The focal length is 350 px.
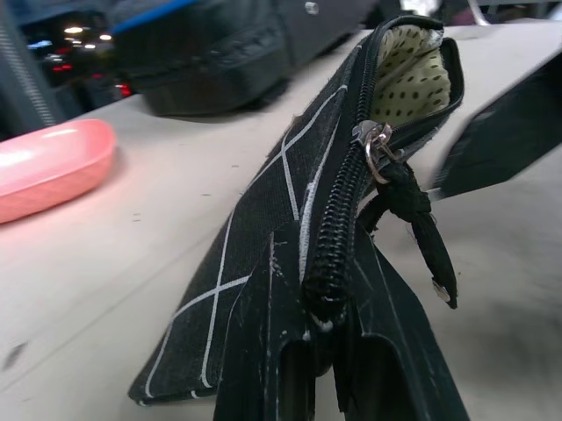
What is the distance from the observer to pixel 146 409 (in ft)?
0.403

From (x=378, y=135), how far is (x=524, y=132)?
0.229 feet

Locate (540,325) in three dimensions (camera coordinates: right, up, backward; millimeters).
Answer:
(95, -42, -125)

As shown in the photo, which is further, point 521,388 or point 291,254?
point 521,388

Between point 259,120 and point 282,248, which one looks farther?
point 259,120

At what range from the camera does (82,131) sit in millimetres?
345

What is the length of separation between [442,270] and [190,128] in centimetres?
32.1

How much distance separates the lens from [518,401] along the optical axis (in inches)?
4.16

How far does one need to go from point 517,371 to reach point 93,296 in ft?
0.621

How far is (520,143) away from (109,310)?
0.624ft

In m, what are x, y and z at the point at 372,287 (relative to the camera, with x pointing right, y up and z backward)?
(0.017, -0.014, -0.064)

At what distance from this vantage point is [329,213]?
71 millimetres

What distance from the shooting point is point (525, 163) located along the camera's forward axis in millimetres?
122

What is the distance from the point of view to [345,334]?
6.2cm

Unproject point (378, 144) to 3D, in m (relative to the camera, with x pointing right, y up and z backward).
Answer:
(0.023, 0.016, -0.083)

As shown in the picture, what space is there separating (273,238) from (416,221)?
60 mm

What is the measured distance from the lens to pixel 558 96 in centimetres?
11.5

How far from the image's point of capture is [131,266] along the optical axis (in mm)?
198

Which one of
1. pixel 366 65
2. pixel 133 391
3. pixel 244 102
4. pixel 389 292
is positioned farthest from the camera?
pixel 244 102

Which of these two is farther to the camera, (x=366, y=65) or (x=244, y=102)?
(x=244, y=102)

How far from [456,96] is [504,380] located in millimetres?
100

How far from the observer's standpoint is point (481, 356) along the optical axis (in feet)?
0.390

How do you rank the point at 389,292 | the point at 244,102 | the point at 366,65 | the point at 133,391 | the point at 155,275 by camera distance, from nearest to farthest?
the point at 389,292 → the point at 366,65 → the point at 133,391 → the point at 155,275 → the point at 244,102
